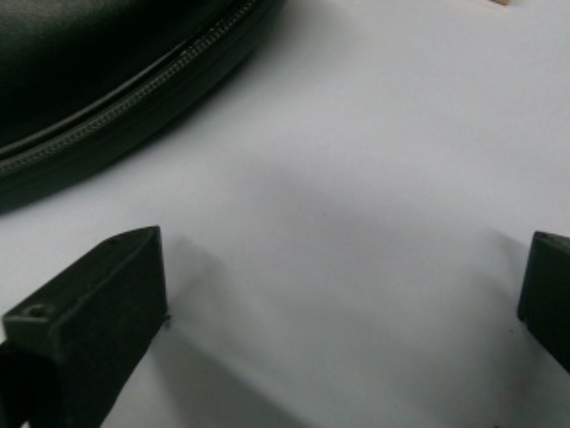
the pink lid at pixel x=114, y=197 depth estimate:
No pink lid visible.
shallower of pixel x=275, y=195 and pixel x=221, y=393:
Pixel x=221, y=393.
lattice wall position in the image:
Not in frame.
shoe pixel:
x=59, y=98
